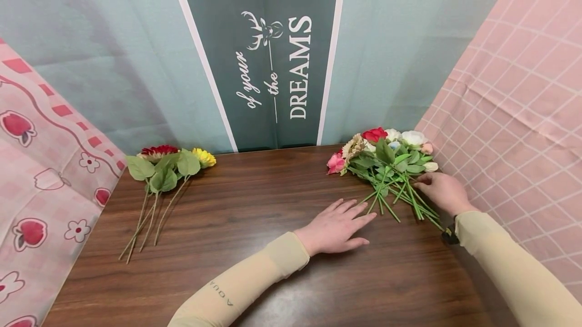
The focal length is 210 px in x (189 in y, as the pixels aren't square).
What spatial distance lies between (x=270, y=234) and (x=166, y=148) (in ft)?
1.28

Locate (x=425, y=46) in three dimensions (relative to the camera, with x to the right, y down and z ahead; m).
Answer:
(0.340, -0.317, 0.513)

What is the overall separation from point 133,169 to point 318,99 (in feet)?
1.94

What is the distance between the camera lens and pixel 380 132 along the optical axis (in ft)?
2.17

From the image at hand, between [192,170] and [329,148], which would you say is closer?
[192,170]

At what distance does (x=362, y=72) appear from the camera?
55.7cm

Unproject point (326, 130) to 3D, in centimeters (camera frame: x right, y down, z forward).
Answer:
(13.6, -12.4, 70.5)

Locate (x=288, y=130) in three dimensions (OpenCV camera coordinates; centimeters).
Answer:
(0.7, -12.0, 68.6)

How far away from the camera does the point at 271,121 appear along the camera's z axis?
25.25 inches

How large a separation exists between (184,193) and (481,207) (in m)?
0.81

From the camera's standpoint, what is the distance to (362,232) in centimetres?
52.4

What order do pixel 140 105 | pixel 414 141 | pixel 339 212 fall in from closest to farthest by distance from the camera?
pixel 339 212
pixel 140 105
pixel 414 141

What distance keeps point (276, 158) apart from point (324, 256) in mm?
374

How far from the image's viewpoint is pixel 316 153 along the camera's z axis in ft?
2.42

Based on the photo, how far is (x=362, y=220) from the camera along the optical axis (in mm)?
450

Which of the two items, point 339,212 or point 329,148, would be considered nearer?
point 339,212

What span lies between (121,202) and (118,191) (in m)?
0.05

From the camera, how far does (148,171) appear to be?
0.61 m

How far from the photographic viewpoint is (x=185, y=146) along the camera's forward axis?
27.25 inches

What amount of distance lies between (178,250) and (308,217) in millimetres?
329

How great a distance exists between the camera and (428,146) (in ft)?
2.23

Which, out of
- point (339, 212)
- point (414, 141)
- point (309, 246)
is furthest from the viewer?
point (414, 141)
